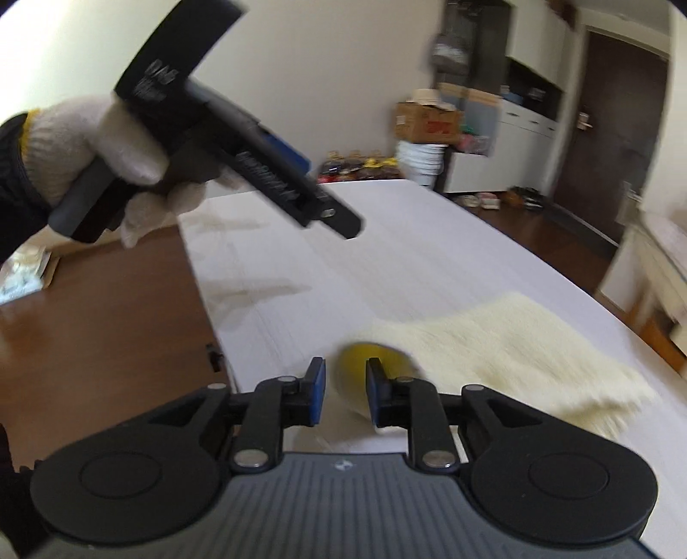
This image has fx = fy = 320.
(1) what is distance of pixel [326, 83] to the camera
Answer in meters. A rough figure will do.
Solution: 1.53m
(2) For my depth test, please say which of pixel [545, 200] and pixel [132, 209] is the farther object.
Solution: pixel [545, 200]
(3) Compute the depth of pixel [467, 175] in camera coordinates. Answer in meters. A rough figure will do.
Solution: 2.08m
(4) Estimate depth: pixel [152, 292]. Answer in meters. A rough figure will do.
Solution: 1.18m
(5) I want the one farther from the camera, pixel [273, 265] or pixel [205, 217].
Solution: pixel [205, 217]
